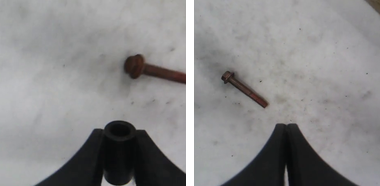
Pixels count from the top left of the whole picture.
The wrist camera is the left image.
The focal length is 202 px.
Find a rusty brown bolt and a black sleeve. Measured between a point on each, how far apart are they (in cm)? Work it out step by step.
Rusty brown bolt: at (156, 71), depth ≈ 17.6 cm
Black sleeve: at (119, 157), depth ≈ 10.4 cm
Offset across the image ≈ 6.0 cm
Depth offset = 17.6 - 10.4 = 7.2 cm
Distance = sqrt(offset across the image^2 + depth offset^2) = sqrt(6.0^2 + 7.2^2) = 9.4 cm
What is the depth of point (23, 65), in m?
0.139
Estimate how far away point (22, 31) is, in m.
0.133
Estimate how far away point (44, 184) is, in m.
0.064
